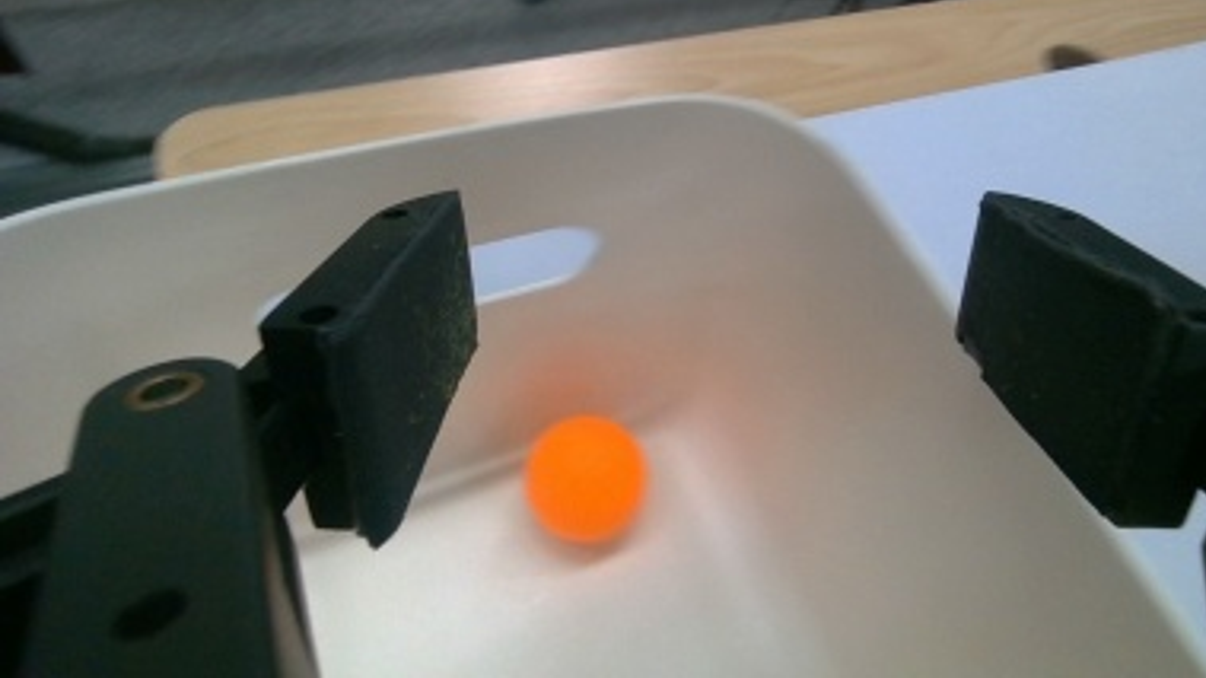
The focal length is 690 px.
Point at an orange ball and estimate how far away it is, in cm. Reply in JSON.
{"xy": [587, 463], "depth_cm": 22.8}
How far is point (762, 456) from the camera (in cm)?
23.1
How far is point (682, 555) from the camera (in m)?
0.244
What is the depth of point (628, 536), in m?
0.245
